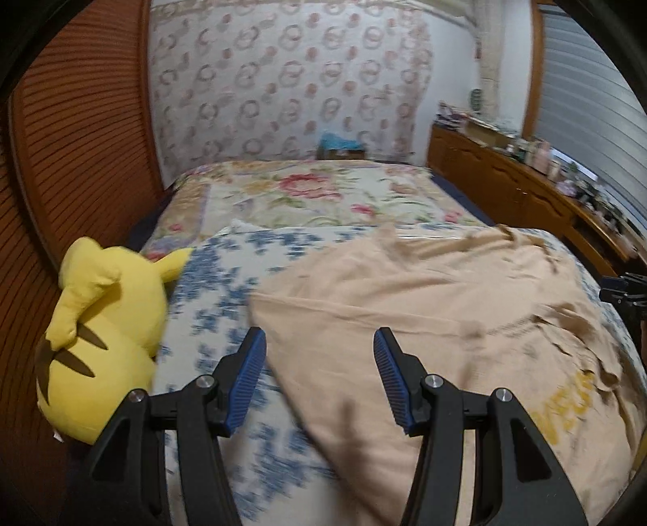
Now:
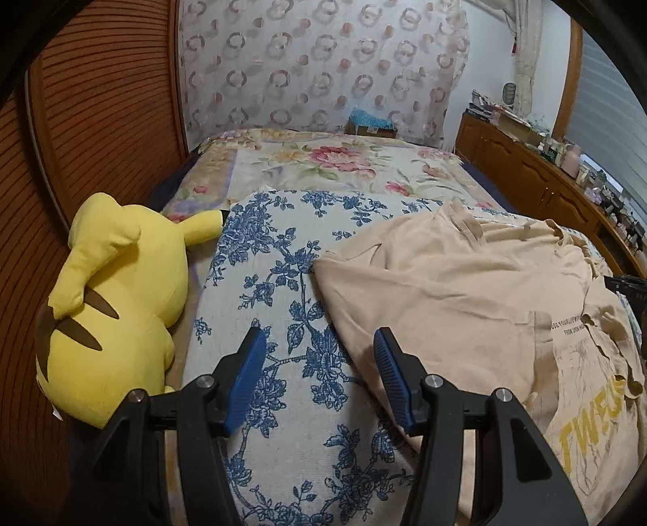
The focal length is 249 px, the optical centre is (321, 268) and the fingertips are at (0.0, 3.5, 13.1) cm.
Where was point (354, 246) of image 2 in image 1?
[281, 280]
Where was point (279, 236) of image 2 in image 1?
[225, 275]
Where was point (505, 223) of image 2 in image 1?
[445, 237]
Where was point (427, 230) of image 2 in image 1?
[352, 257]
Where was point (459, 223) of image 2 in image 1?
[388, 246]
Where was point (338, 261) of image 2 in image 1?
[264, 294]
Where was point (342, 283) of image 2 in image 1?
[266, 313]
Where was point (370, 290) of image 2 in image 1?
[288, 317]
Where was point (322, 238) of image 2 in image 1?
[258, 274]
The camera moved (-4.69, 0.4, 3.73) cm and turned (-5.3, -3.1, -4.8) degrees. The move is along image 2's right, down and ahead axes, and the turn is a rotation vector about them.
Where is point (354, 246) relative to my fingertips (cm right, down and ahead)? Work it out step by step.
Same point in image 1: (281, 280)
Lens distortion: small
With the camera's turn undone = (281, 280) rotated by (5.3, 3.1, 4.8) degrees = (295, 254)
Parallax in x = 295 − 354 = -59 px
Pixels from centre = 295 − 321 = -26 px
Depth = (focal length × move right − pixels from centre × move ahead) / parallax = (249 × (-4.69) − (-26) × 3.73) / (-59) = (-1167.81 − (-96.98)) / (-59) = -1070.83 / (-59) = 18.1 cm
Right of the camera = (x − centre x) × depth / focal length = (354 − 321) × 18.1 / 249 = 2.4 cm
Down from the camera = (y − centre y) × depth / focal length = (246 − 268) × 18.1 / 249 = -1.6 cm
From the fingertips = (right, down, depth) − fingertips = (2.4, -1.6, 18.1) − (0.0, 3.5, 13.1) = (2.4, -5.1, 5.0) cm
Between the fingers? no
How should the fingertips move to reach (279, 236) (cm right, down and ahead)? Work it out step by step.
Same point in image 1: (225, 275)
Lens distortion: too large to triangulate
Depth by eye ≈ 19.6 cm
Right of the camera = (x − centre x) × depth / focal length = (279 − 321) × 19.6 / 249 = -3.3 cm
Down from the camera = (y − centre y) × depth / focal length = (236 − 268) × 19.6 / 249 = -2.5 cm
From the fingertips = (right, down, depth) − fingertips = (-3.3, -2.5, 19.6) − (0.0, 3.5, 13.1) = (-3.3, -6.0, 6.5) cm
Between the fingers? no
